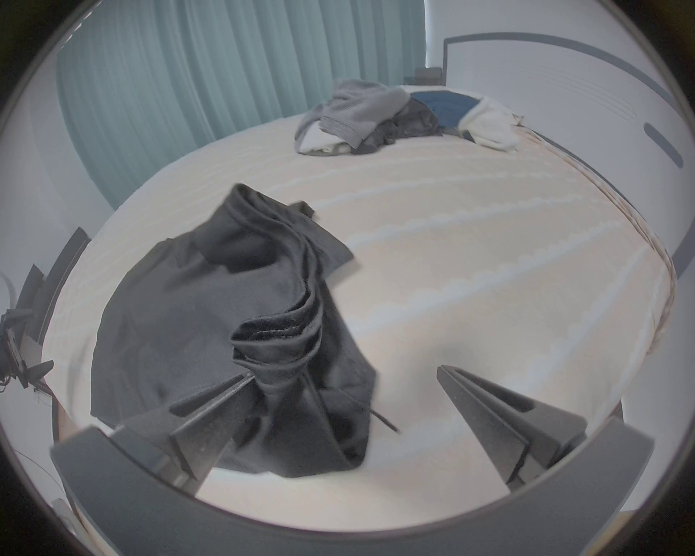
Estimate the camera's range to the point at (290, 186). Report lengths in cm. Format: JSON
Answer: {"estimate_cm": 24.5}
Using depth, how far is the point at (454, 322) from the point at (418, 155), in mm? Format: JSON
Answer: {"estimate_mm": 290}
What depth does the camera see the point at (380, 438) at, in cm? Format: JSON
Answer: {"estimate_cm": 7.9}
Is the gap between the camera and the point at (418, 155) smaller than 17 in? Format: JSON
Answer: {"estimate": true}
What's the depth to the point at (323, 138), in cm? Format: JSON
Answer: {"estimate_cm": 27.9}
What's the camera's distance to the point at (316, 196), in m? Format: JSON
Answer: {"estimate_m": 0.218}
